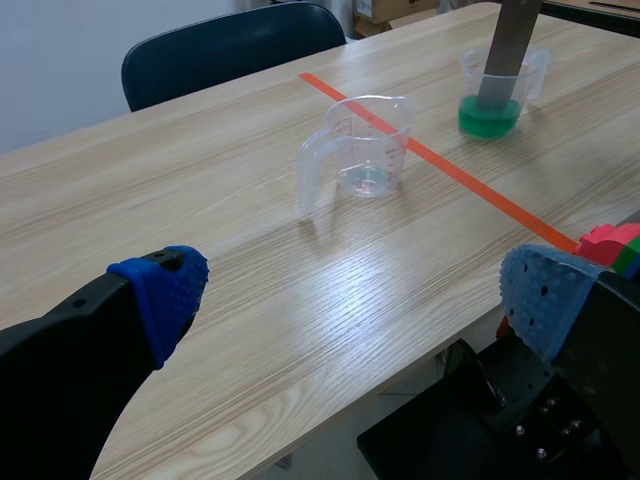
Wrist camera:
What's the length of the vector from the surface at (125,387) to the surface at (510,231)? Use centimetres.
39.0 cm
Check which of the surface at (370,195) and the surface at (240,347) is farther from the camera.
The surface at (370,195)
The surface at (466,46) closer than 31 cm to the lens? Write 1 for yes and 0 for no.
0
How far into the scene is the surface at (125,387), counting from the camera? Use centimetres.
8.4 cm
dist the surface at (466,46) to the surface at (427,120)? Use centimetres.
28.4 cm
